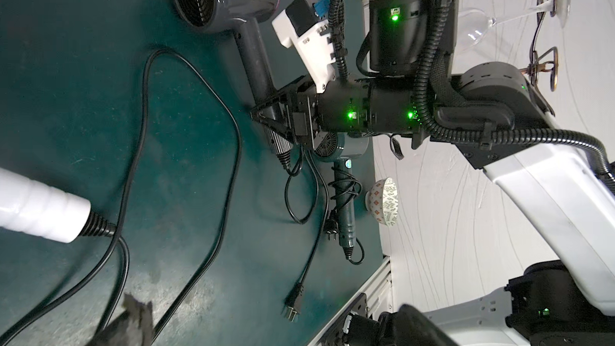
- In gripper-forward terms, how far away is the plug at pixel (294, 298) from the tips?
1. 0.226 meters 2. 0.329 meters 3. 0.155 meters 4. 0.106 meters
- 1
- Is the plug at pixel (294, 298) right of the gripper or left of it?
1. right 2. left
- 1
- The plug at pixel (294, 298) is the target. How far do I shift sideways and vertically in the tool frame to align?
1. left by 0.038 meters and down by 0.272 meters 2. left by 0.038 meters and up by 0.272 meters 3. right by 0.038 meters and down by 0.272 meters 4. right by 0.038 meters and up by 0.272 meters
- 3
